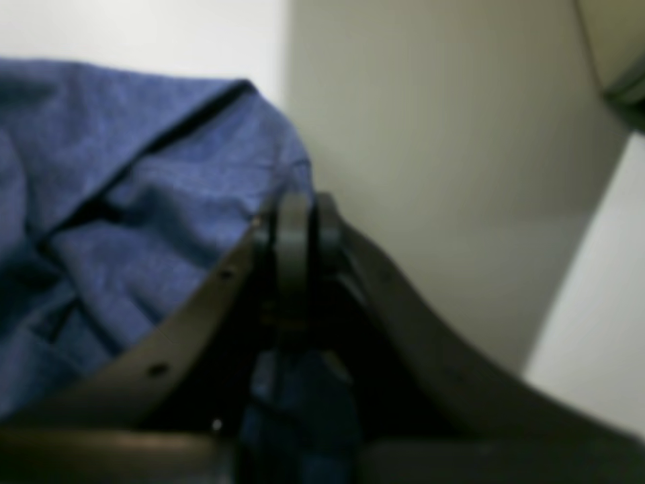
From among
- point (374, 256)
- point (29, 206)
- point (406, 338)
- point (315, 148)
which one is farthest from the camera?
point (315, 148)

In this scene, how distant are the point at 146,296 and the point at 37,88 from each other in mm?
98

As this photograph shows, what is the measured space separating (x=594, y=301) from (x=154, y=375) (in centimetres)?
20.9

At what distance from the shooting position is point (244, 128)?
0.164 m

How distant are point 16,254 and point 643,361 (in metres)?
0.278

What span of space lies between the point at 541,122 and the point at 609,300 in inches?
4.11

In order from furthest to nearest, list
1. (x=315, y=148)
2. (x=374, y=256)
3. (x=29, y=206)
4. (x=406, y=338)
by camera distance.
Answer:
1. (x=315, y=148)
2. (x=29, y=206)
3. (x=374, y=256)
4. (x=406, y=338)

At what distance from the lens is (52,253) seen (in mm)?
137

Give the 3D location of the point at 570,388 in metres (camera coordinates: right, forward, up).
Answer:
(0.112, 0.172, -0.067)

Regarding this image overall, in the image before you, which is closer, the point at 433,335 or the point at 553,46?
the point at 433,335

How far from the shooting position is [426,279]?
0.176 m

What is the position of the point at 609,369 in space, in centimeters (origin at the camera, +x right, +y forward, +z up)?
(13.4, 17.9, -6.0)

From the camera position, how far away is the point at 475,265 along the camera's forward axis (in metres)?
0.183

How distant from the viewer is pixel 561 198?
0.675 feet

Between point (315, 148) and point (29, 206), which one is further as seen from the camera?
point (315, 148)

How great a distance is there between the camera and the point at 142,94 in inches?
6.11

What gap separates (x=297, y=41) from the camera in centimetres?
21.0

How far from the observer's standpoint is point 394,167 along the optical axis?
193 millimetres

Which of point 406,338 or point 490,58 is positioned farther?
point 490,58

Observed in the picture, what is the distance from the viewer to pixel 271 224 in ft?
0.326

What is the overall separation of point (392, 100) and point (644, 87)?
0.137 m

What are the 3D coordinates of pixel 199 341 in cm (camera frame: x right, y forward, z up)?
(-2.2, 6.3, -1.7)

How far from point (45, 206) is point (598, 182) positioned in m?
0.274
